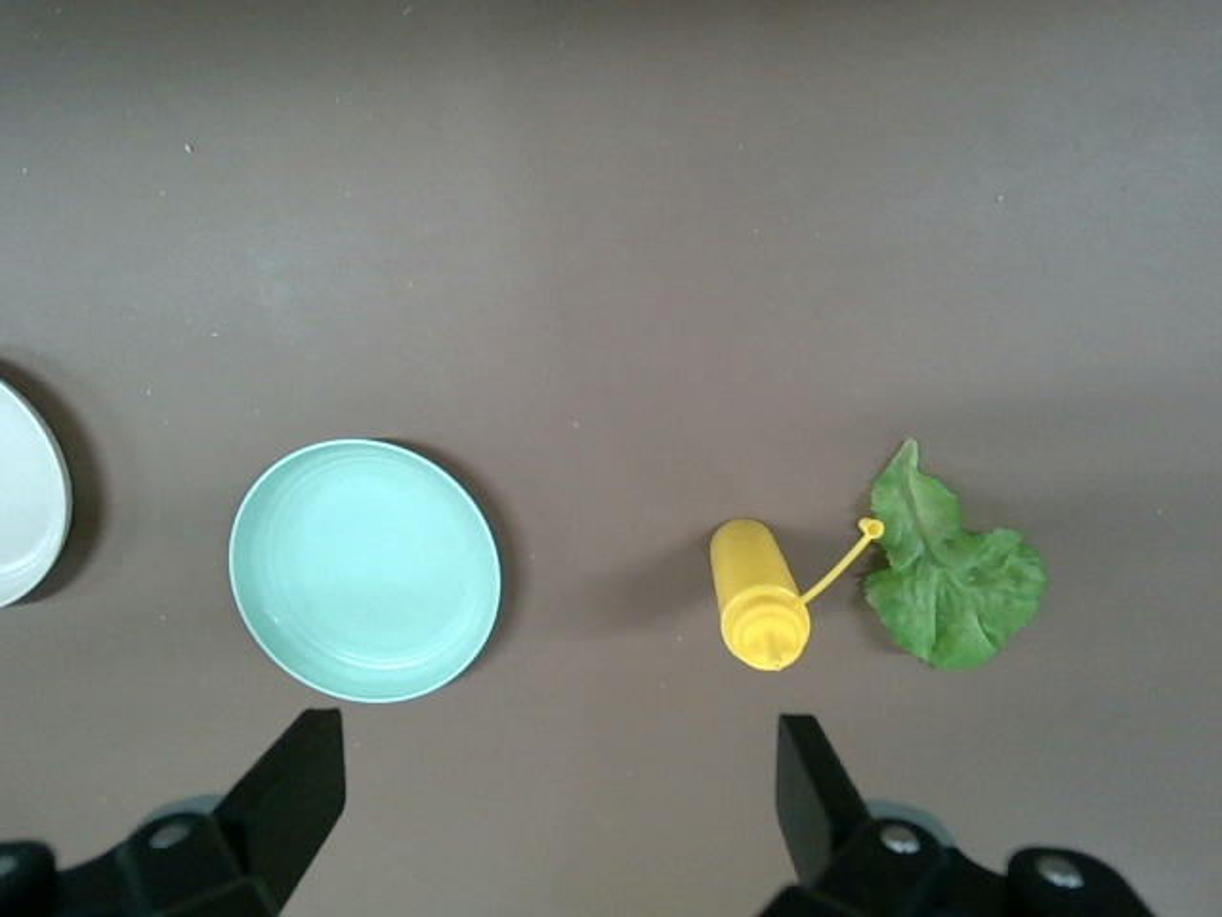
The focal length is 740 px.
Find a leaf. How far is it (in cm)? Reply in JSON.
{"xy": [957, 591], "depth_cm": 51.9}
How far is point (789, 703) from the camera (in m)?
0.555
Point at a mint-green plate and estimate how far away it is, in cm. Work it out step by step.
Pixel: (363, 553)
Edge pixels: (230, 571), (499, 571)
Apparent size = 499 - 230 = 269 px
Physical size: about 19.7 cm
Depth = focal length * physical size / apparent size = 740 * 19.7 / 269 = 54.2 cm
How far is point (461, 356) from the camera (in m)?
0.516
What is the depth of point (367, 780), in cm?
58.9
